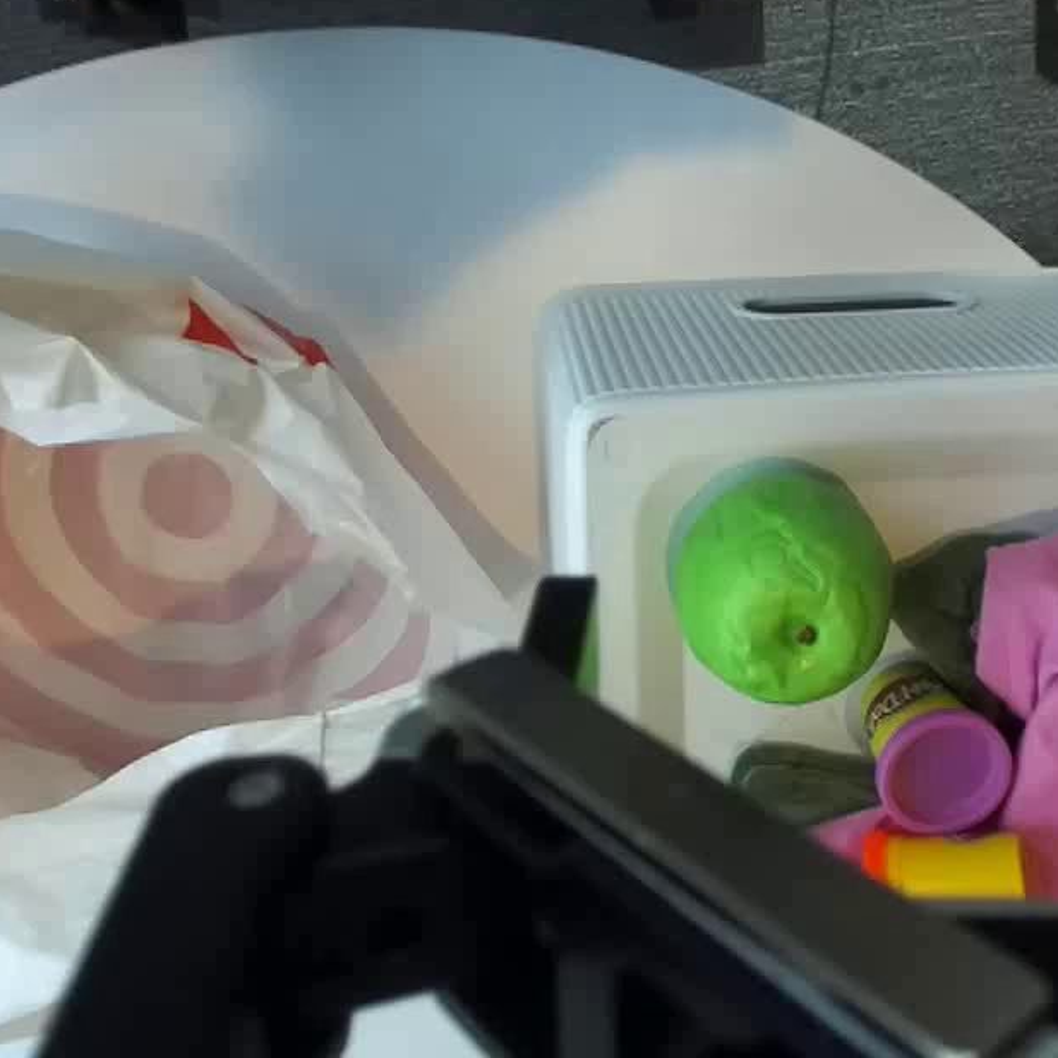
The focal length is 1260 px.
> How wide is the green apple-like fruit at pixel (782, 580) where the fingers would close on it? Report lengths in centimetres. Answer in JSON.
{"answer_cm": 8.0}
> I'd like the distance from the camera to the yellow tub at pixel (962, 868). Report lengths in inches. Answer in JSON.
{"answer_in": 17.9}
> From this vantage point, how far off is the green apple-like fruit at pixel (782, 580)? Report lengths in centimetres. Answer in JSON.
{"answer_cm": 41.7}
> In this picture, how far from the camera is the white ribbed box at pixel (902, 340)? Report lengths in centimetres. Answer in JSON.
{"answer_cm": 50.4}
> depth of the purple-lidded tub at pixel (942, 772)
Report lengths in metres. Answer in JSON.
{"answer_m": 0.462}
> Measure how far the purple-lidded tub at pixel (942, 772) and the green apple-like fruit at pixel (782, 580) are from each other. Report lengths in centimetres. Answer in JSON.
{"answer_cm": 10.7}
